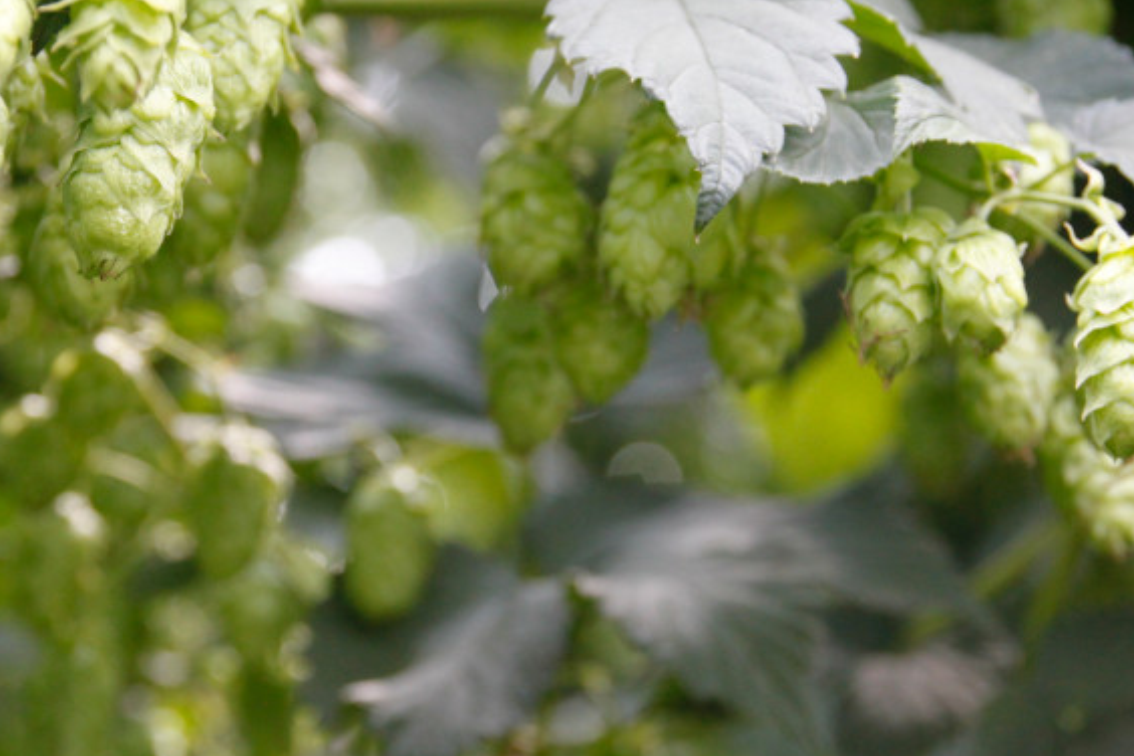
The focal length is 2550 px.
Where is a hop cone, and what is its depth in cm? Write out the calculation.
Pixel: (137, 165)
Edge pixels: (85, 272), (196, 47)
Size in pixels = sqrt((196 - 85)**2 + (272 - 47)**2) = 251 px
Actual size ~ 3.8 cm
Depth = focal length * actual size / size in pixels = 2550 * 3.8 / 251 = 38.6 cm
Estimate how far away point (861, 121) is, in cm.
44.0
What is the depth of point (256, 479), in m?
0.59
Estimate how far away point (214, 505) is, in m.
0.59
